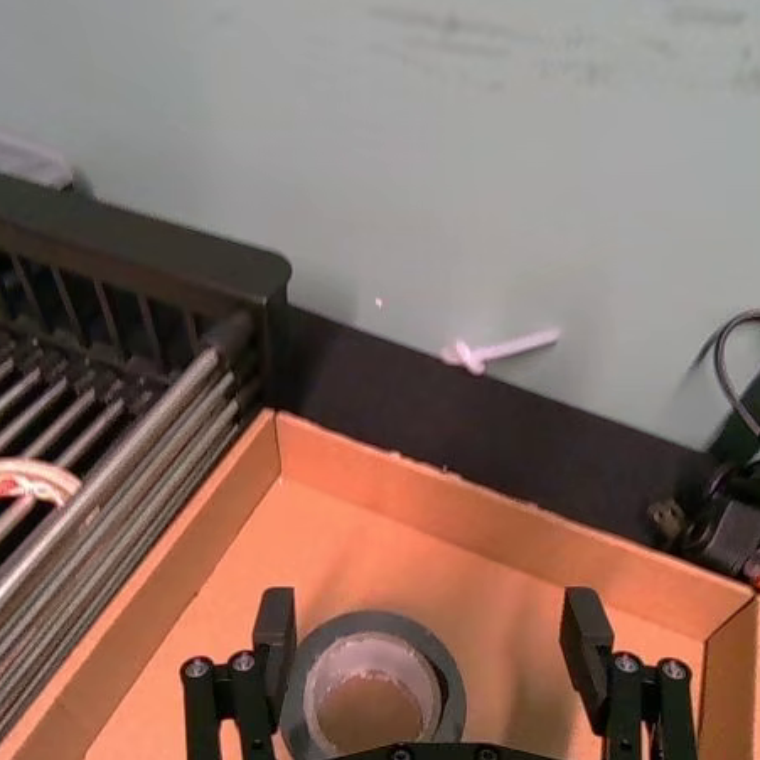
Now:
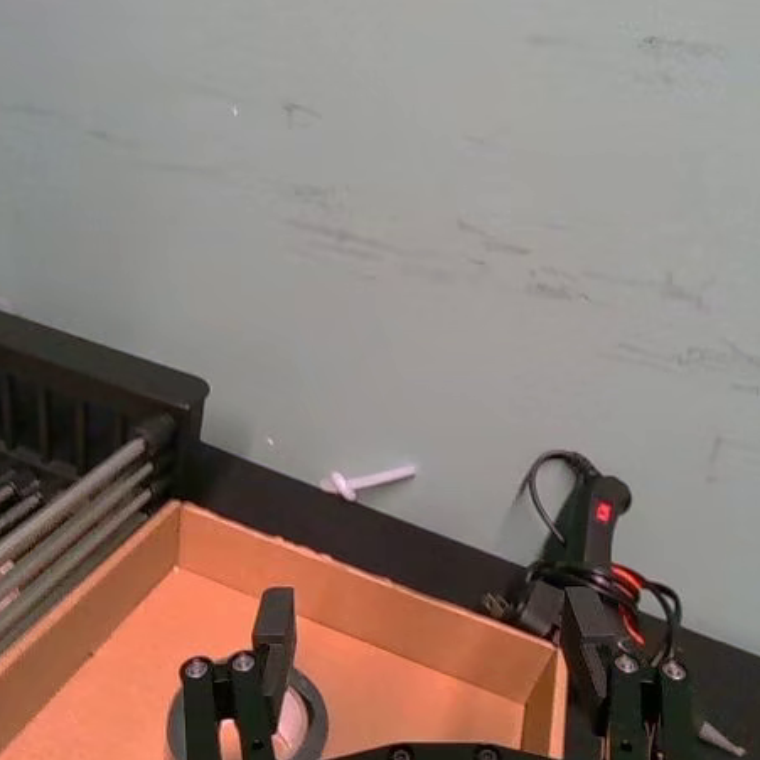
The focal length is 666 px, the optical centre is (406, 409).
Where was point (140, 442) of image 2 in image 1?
[213, 353]
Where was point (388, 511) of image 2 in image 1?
[525, 384]
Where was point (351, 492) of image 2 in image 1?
[478, 364]
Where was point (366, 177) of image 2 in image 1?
out of view
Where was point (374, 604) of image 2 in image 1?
[516, 529]
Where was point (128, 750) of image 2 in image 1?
hidden
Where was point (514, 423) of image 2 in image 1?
[696, 277]
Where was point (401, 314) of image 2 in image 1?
[537, 134]
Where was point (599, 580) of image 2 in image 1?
out of view
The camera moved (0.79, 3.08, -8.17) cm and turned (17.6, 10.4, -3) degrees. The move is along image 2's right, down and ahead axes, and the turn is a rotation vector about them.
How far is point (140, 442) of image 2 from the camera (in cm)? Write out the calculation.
Same point in image 1: (213, 353)
Lens distortion: small
Without the rotation = (213, 353) rotated by (-17.6, -10.4, 3) degrees = (65, 550)
Shift in y = 550 − 442 = 108 px
Pixels from centre = 550 − 409 = 141 px
Depth = (focal length × move down − pixels from centre × move ahead) ÷ shift = (666 × 3.08 − 141 × (-8.17)) ÷ 108 = (2051.28 − (-1151.97)) ÷ 108 = 3203.25 ÷ 108 = 29.7 cm
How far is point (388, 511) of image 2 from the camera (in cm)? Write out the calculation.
Same point in image 1: (525, 384)
Lens distortion: small
Without the rotation = (525, 384) rotated by (-17.6, -10.4, 3) degrees = (400, 596)
Shift in y = 596 − 511 = 85 px
Pixels from centre = 596 − 409 = 187 px
Depth = (focal length × move down − pixels from centre × move ahead) ÷ shift = (666 × 3.08 − 187 × (-8.17)) ÷ 85 = (2051.28 − (-1527.79)) ÷ 85 = 3579.07 ÷ 85 = 42.1 cm
